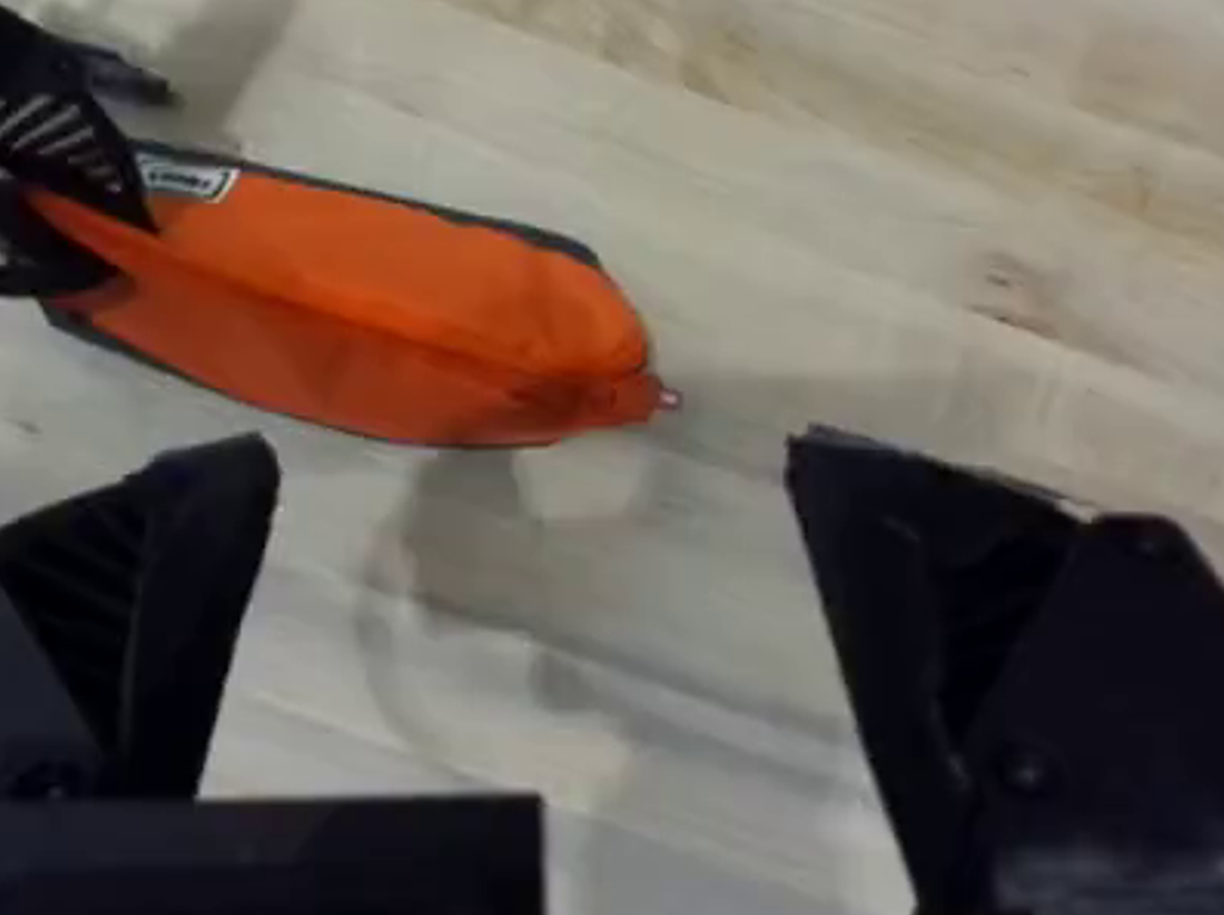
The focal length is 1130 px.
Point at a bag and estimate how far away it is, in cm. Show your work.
Pixel: (343, 291)
Opposite edges: (95, 251), (657, 381)
Size in the image = √((657 − 95)² + (381 − 251)²) = 577 px
Actual size ≈ 18.7 cm
Depth = focal length × actual size ÷ size in the image = 1130 × 18.7 ÷ 577 = 36.6 cm
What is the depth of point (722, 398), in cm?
44.4
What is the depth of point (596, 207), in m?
0.444
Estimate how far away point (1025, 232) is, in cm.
44.7
